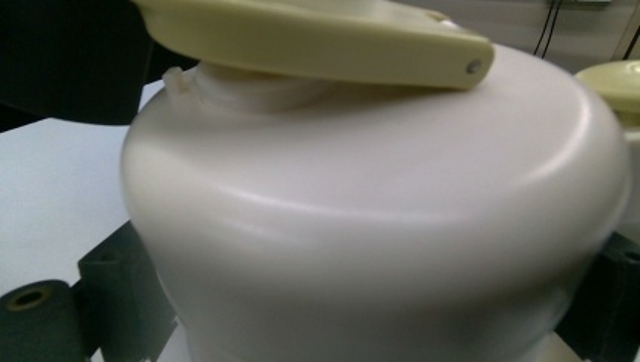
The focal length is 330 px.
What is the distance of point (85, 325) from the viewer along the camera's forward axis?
0.216ft

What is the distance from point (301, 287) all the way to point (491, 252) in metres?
0.03

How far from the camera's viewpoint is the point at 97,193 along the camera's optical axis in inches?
8.98

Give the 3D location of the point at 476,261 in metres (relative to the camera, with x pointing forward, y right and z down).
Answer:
(0.045, 0.021, 0.011)

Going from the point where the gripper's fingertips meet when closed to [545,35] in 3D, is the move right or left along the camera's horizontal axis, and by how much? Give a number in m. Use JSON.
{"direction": "right", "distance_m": 0.746}

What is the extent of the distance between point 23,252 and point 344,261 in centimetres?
22.5

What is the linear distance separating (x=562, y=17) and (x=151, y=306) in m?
1.38

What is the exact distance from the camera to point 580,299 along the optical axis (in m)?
0.07

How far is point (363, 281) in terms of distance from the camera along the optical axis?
4.4cm

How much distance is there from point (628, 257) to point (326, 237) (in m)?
0.06

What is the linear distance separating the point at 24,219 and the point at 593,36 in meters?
1.42

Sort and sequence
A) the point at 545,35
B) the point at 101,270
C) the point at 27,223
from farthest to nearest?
1. the point at 545,35
2. the point at 27,223
3. the point at 101,270

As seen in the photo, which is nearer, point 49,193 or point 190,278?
point 190,278

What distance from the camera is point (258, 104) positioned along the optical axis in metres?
0.07

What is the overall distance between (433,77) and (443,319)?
0.05m

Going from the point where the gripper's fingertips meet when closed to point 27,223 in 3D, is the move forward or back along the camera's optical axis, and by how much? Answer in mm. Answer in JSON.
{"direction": "forward", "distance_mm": 93}

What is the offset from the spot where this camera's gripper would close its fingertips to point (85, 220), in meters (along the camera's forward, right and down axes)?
(0.093, -0.157, 0.019)

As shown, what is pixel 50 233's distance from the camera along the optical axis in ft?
0.65

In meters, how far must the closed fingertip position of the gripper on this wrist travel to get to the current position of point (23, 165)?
0.29

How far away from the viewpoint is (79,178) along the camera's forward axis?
0.802 ft

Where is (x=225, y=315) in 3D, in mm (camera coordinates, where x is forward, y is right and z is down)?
(54, -15, 22)

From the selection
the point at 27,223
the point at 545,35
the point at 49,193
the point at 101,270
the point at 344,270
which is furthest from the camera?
the point at 545,35

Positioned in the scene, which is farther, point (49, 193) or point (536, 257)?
point (49, 193)

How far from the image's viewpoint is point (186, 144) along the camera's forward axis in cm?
6.0

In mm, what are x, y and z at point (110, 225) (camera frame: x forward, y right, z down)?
(200, -128, 28)

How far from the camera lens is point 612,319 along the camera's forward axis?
2.61 inches

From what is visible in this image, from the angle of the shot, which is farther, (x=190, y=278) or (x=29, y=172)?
(x=29, y=172)
